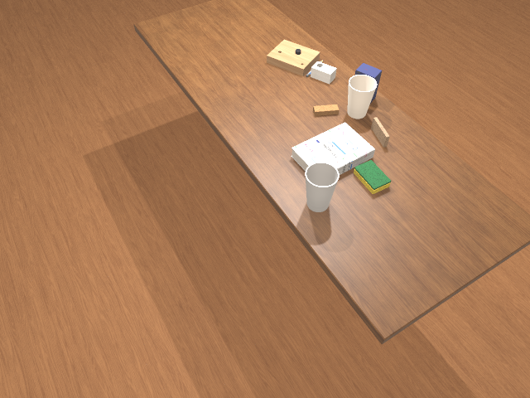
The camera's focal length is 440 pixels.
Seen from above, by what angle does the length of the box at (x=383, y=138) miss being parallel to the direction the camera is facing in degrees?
16°

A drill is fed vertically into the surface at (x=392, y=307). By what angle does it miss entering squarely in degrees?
0°

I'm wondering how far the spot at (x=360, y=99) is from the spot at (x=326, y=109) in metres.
0.11 m

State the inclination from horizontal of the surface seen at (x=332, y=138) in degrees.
0°

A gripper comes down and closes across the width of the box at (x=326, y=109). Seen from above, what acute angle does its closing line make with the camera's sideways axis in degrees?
84°

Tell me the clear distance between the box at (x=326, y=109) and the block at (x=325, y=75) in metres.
0.12 m

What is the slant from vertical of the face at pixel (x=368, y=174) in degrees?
89°

